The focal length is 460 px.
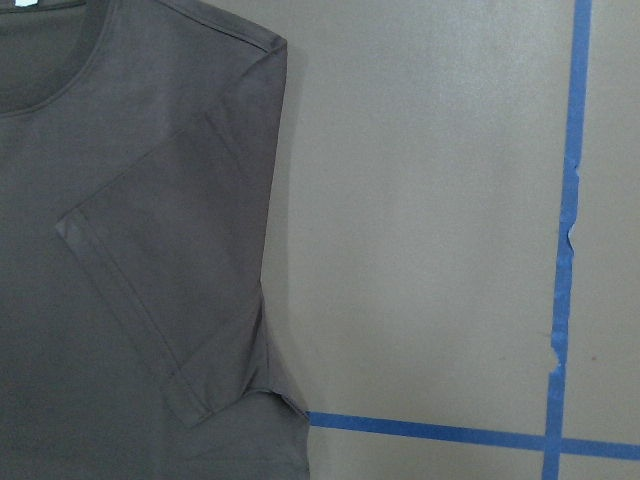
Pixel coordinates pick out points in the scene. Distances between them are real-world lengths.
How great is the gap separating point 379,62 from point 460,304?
16.7 cm

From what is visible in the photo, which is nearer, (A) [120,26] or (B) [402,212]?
(B) [402,212]

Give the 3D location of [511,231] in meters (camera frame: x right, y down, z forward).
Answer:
(0.121, -0.004, 0.295)

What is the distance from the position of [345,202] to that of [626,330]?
192 mm

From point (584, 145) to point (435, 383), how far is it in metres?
0.178

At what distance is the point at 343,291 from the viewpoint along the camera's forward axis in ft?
1.014

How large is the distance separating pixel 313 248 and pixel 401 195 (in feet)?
0.224

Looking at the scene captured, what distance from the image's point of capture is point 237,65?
314mm

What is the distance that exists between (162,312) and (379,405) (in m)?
0.160

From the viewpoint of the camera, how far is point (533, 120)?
0.293 meters

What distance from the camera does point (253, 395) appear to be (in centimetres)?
30.9

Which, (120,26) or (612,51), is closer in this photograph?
(612,51)

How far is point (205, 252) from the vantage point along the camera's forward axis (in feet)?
1.049

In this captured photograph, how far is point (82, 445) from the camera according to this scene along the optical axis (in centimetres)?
32.5

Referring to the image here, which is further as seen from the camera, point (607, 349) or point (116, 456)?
point (116, 456)

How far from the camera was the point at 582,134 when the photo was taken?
0.289 metres

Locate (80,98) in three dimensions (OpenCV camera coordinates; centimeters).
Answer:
(-17.4, -10.1, 33.3)

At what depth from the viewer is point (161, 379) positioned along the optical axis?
317 millimetres

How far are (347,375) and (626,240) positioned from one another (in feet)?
0.640

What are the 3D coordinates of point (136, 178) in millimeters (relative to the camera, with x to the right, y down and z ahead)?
(-131, -42, 327)

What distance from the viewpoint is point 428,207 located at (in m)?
0.302
